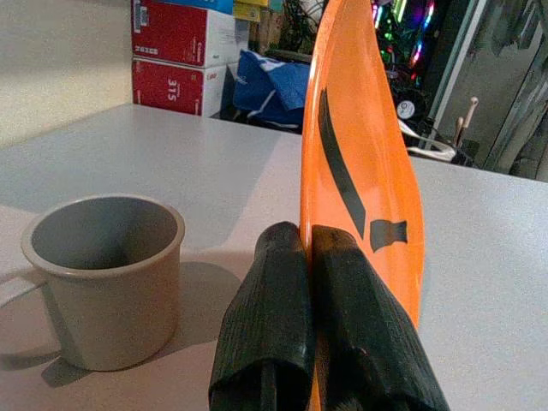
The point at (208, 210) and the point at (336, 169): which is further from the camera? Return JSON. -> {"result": "point at (208, 210)"}
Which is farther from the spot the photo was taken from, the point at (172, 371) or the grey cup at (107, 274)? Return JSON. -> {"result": "point at (172, 371)"}
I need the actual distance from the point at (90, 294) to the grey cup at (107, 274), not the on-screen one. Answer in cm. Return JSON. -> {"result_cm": 1.4}
